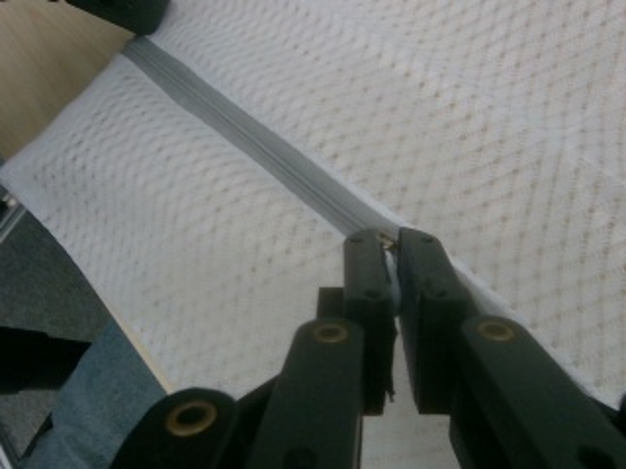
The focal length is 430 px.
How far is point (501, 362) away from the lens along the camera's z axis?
0.06 meters

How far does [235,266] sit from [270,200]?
0.03m

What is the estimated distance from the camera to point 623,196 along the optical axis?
0.13 meters

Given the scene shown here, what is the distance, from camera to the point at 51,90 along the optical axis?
248 mm

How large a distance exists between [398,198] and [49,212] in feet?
0.54

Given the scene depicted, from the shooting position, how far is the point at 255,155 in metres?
0.18

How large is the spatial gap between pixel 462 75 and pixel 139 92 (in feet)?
0.50

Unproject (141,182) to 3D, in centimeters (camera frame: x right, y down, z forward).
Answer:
(-7.7, -2.3, 19.9)

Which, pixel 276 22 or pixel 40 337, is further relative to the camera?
pixel 40 337

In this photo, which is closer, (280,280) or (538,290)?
(538,290)

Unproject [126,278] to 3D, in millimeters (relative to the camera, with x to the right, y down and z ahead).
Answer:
(-80, 19, 191)

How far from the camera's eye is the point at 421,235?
0.10 meters

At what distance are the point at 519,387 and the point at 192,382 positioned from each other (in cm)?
14.4

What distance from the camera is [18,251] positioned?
3.519 ft

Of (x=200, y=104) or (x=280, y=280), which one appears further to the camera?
(x=200, y=104)

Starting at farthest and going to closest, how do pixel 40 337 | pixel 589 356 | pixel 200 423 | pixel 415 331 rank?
pixel 40 337 → pixel 589 356 → pixel 415 331 → pixel 200 423

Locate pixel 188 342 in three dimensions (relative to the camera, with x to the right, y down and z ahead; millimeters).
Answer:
(-49, 44, 175)

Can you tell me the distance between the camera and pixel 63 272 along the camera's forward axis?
1008mm

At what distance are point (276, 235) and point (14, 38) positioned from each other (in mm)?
224

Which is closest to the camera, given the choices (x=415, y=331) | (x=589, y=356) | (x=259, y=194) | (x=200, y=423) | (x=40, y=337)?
(x=200, y=423)

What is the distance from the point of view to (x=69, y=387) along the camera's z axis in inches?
10.38

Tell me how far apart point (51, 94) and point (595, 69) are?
10.48 inches

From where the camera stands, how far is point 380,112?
0.557 ft
